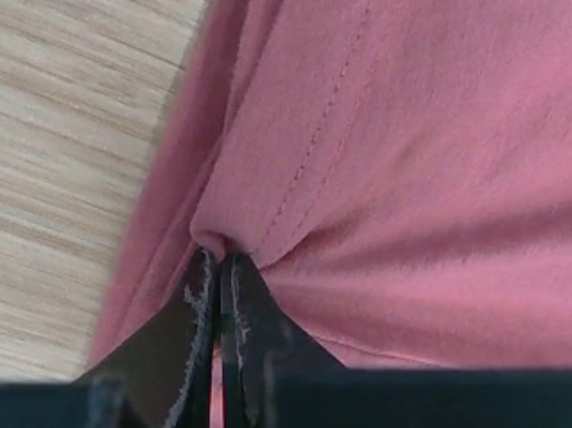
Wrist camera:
Query: Between the surface at [524, 194] and the surface at [232, 58], which is at greater depth?
Result: surface at [524, 194]
Query: Is the surface at [27, 271] more than 30 cm from where the picture was taken? True or false?
Result: false
Query: distance the surface at [27, 271] and the surface at [467, 301]
(in cm) A rough figure will do. Leave out the unit.
Result: 10
Query: depth from camera for the surface at [190, 8]
(in cm) A rough figure will do. Leave out the unit.
Result: 14
Query: Guess how far the surface at [467, 301] is from the lens. (in cm) A rough figure will do. Leave out the unit.
Result: 17
